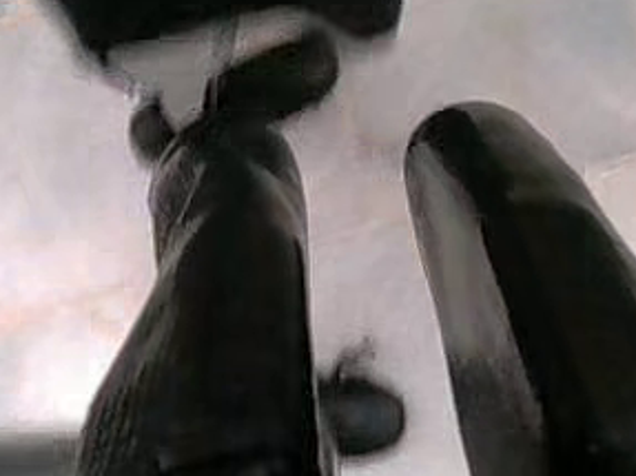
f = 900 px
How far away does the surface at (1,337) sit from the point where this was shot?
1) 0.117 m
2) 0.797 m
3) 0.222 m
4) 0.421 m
2
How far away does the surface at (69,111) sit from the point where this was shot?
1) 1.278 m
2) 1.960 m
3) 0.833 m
3
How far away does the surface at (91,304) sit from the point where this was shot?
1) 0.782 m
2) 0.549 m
1
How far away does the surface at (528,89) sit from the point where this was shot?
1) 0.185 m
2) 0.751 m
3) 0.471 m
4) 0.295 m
2
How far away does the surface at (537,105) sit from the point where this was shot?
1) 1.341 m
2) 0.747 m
2
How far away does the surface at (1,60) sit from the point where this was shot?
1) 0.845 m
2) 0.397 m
1
